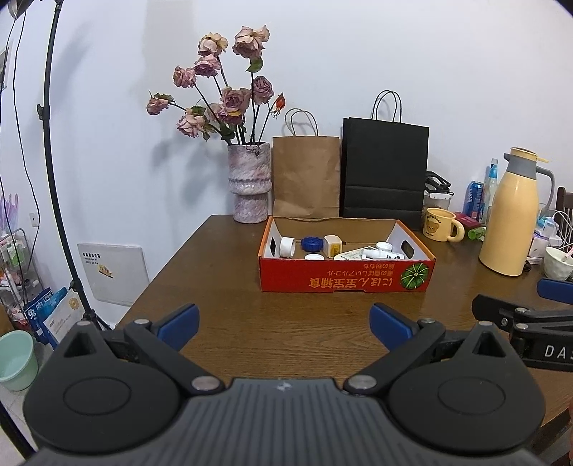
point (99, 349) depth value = 6.5 cm
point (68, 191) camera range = 91.5 cm
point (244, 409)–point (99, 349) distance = 5.3 cm
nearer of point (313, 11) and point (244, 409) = point (244, 409)
